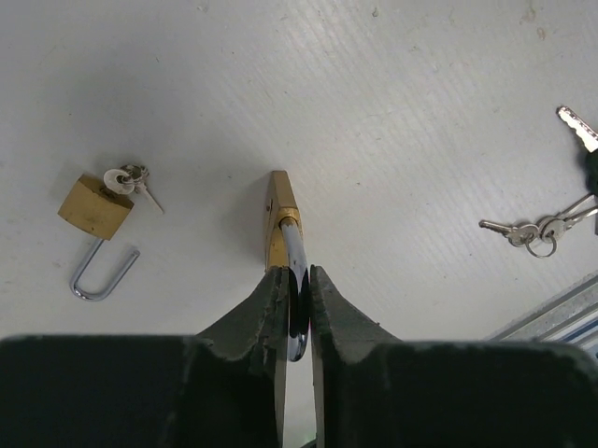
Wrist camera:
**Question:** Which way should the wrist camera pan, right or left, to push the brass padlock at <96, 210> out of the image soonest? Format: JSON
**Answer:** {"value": "right"}

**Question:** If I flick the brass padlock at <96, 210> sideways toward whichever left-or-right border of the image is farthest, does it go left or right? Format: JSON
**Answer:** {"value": "right"}

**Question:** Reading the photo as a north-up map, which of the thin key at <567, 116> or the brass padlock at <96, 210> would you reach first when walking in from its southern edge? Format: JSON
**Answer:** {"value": "the brass padlock"}

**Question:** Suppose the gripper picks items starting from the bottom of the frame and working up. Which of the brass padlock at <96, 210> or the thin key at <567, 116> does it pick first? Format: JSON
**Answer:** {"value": "the brass padlock"}

